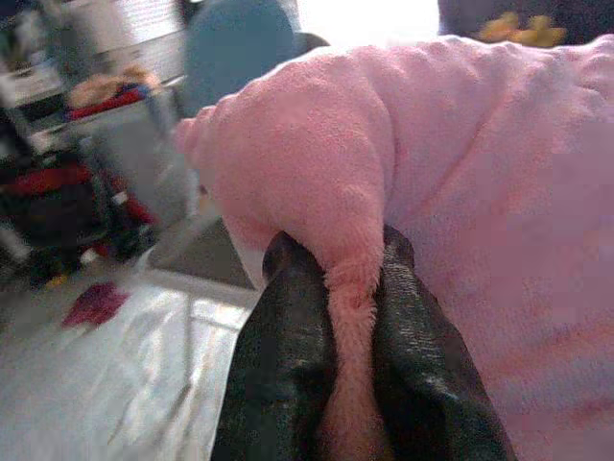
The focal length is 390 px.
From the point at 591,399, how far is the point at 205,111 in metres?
0.14

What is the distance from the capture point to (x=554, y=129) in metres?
0.12

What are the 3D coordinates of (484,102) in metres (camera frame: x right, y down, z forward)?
(0.054, -0.040, 0.119)

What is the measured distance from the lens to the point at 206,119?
0.435ft

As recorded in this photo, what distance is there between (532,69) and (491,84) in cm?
1.8

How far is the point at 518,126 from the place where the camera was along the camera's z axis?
116 mm

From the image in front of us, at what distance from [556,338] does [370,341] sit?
5.5 centimetres

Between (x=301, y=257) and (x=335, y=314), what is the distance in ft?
0.05

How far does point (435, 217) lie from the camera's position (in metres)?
0.11

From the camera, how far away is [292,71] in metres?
0.10

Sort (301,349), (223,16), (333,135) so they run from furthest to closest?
(223,16)
(333,135)
(301,349)

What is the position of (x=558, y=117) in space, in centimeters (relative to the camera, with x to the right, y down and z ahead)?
(7.7, -3.5, 11.9)

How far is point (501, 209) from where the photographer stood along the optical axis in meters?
0.11

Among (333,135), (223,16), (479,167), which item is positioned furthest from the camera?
(223,16)

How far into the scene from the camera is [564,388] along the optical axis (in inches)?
3.34

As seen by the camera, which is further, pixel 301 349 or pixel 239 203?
pixel 239 203

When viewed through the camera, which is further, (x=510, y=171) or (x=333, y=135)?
(x=510, y=171)

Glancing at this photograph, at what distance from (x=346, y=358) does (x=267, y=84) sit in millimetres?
78

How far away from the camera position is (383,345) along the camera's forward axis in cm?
5.9

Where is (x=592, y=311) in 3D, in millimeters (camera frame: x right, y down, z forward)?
(67, 19, 92)

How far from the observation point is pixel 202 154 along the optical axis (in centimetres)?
11.9

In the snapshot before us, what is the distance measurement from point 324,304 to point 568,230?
3.05 inches
